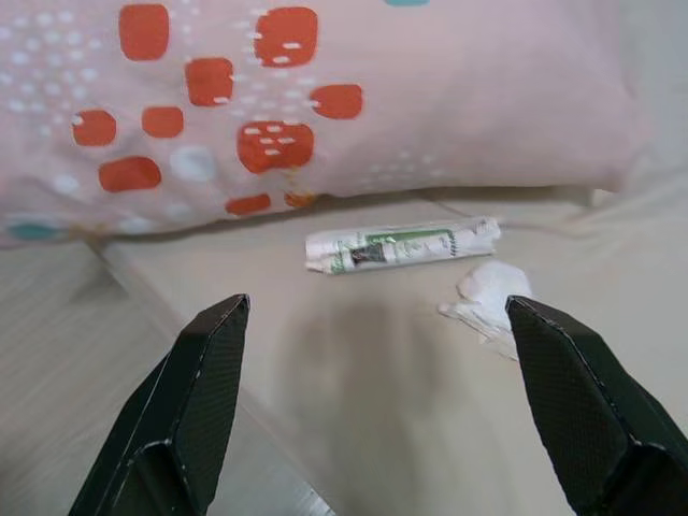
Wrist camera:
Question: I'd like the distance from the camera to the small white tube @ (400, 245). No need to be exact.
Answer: 31 centimeters

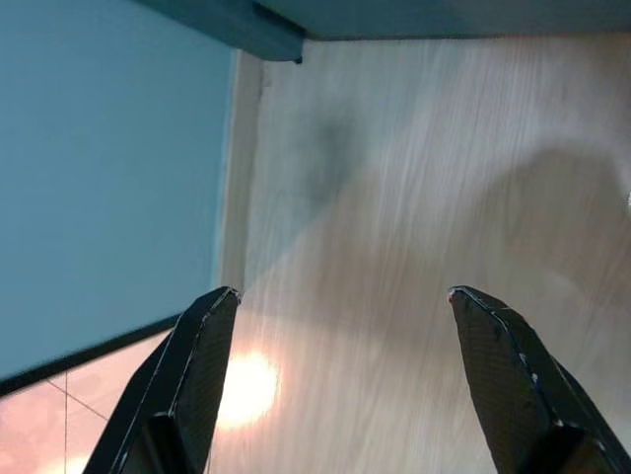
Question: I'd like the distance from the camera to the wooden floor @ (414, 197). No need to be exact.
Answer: 58 centimeters

